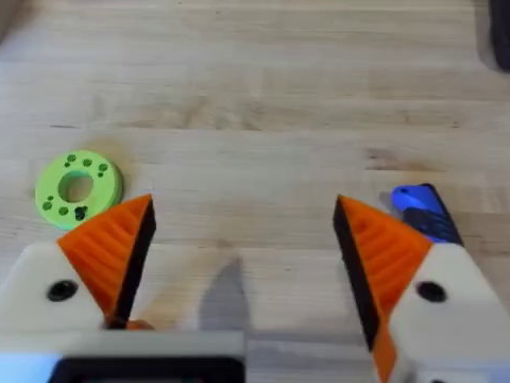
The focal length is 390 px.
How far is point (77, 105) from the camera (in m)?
0.476
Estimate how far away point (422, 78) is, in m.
0.476
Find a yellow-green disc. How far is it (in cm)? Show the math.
Position in the image: (82, 163)
Opposite edges: (37, 208), (113, 165)
Size in pixels = √((113 − 37)² + (208 − 165)²) = 87 px
Actual size ≈ 9.0 cm
Depth = focal length × actual size ÷ size in pixels = 390 × 9.0 ÷ 87 = 40.3 cm
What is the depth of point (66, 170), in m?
0.424
